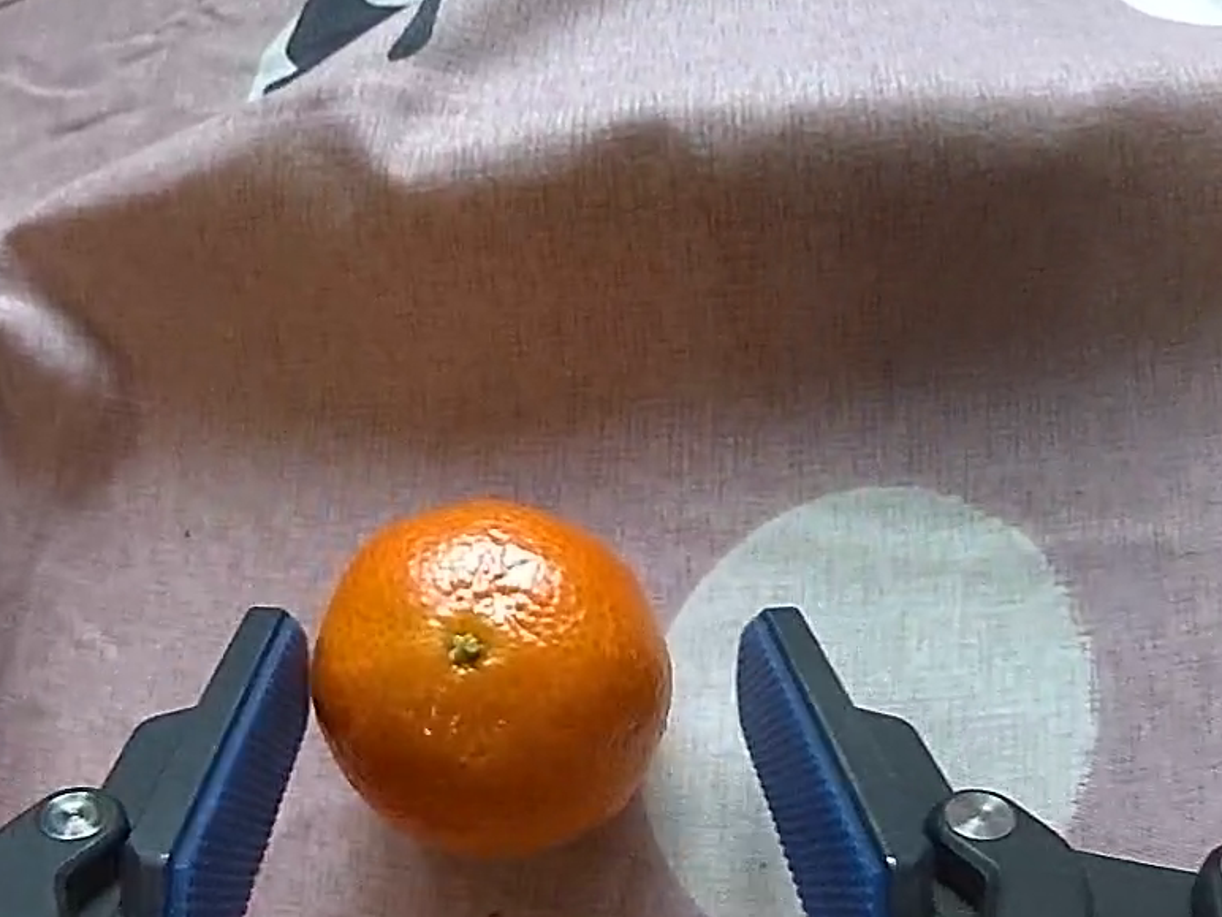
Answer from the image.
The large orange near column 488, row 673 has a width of 1.7 inches.
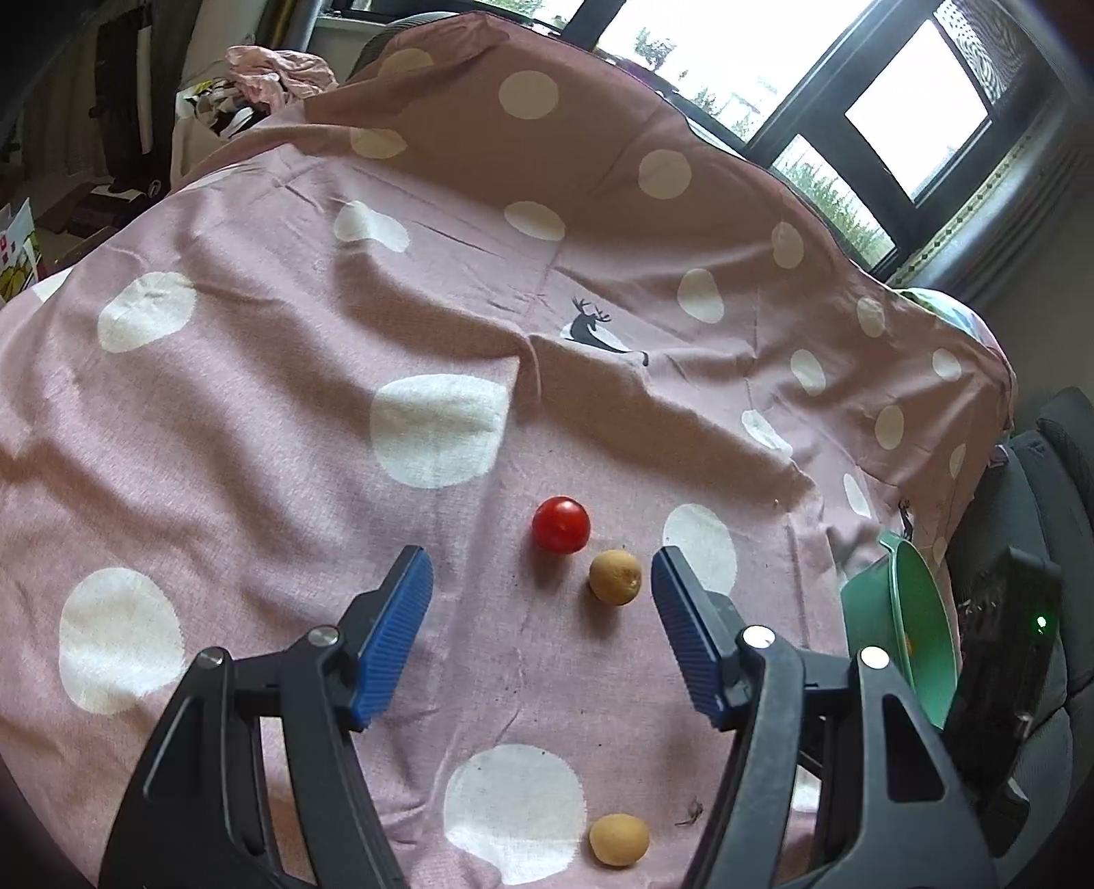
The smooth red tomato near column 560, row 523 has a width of 1.1 inches.
